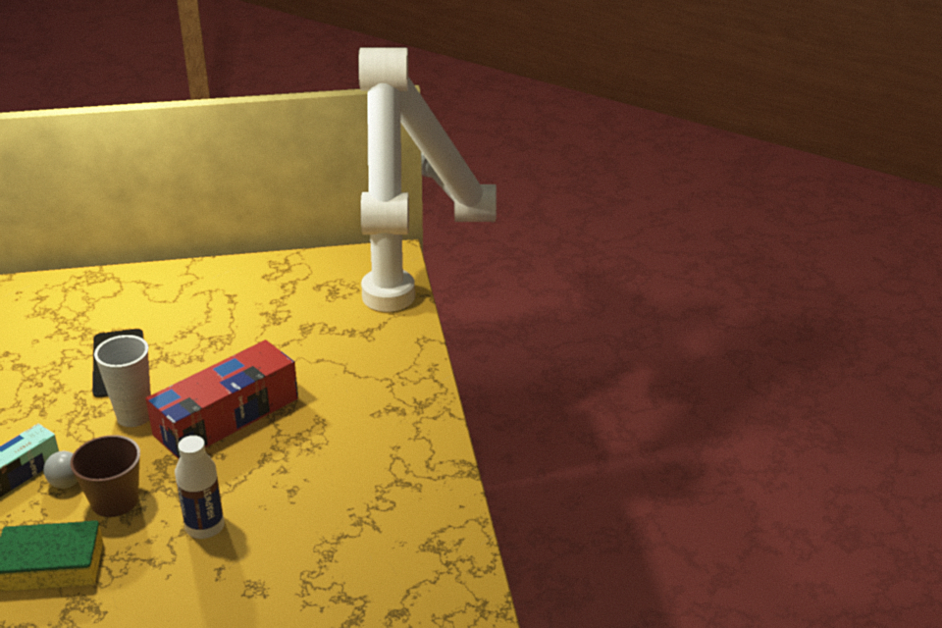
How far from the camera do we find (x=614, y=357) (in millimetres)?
2882

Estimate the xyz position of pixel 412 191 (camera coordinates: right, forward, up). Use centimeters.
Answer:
(-10.0, 207.6, 20.8)

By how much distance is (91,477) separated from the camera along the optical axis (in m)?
1.568

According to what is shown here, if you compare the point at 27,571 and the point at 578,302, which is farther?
the point at 578,302

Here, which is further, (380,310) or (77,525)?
(380,310)

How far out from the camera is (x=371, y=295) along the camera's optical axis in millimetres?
1910

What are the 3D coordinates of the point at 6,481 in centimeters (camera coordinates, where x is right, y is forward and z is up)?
(-60.1, 157.5, -21.6)

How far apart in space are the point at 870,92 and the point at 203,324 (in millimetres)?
2365

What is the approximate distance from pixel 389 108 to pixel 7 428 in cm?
70.8

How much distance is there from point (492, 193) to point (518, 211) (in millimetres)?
1381

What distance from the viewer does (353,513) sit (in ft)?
5.113

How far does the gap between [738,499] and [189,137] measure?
1315 mm

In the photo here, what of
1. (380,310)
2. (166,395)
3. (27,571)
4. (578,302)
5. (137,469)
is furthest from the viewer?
(578,302)

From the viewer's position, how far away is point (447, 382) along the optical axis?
5.838ft

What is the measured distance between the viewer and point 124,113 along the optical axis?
190.6 cm

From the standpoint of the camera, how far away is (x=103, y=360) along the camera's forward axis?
5.459ft

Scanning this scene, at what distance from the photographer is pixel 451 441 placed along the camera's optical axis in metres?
1.674
